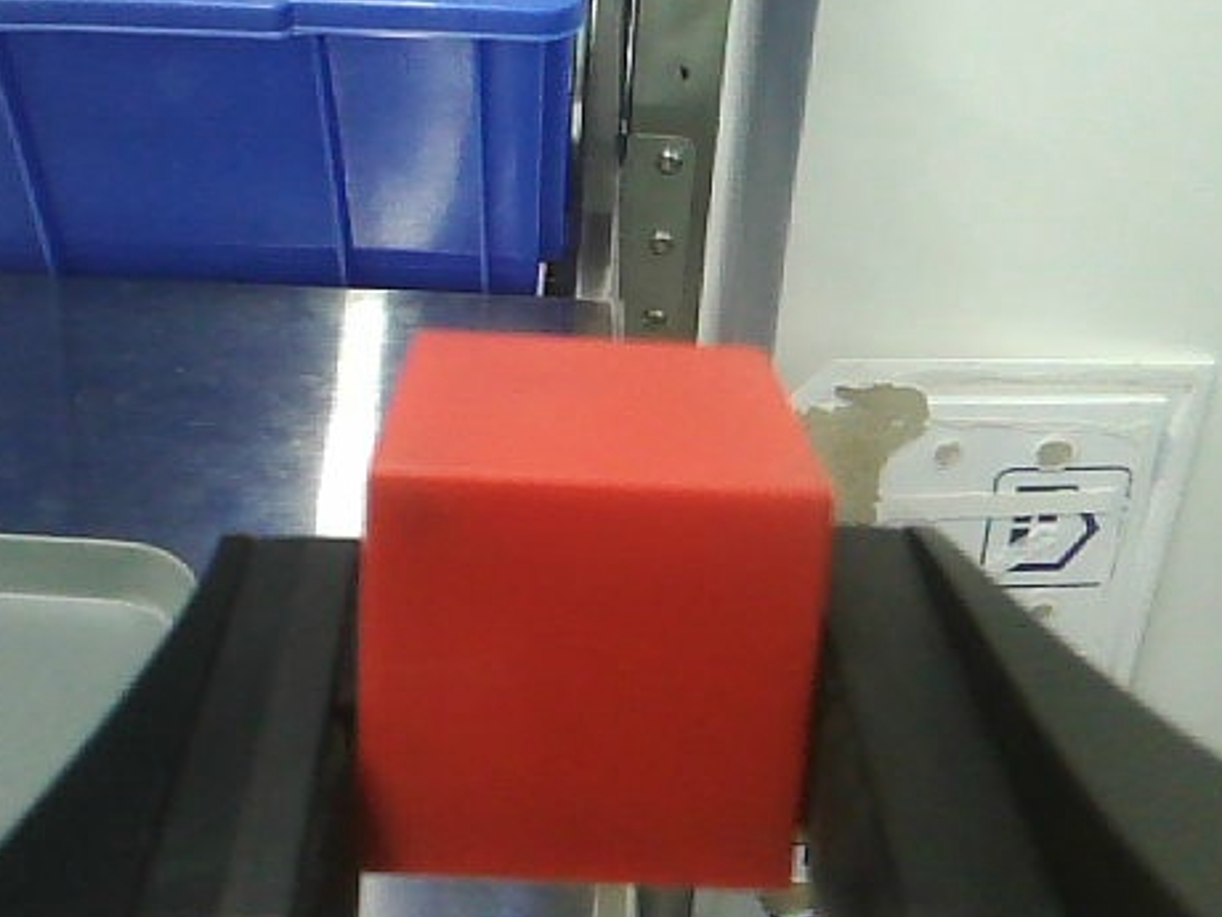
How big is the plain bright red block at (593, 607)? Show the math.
True span ≈ 4.4 cm
Endpoints: (579, 878), (607, 345)
Apparent span = √((607 − 579)² + (878 − 345)²) = 534 px
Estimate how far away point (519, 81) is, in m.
0.526
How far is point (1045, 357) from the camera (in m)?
0.837
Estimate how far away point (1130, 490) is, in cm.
89.1
